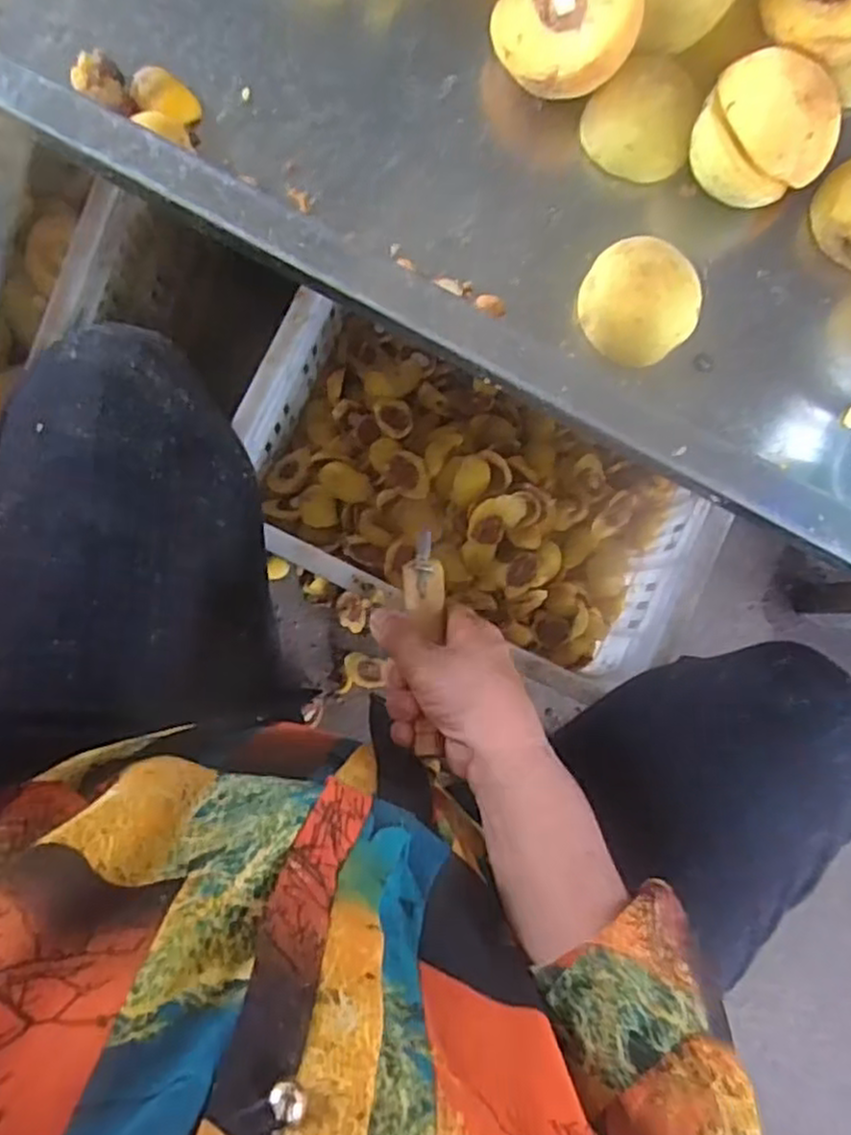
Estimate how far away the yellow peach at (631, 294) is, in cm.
40.6
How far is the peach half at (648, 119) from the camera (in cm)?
40.9
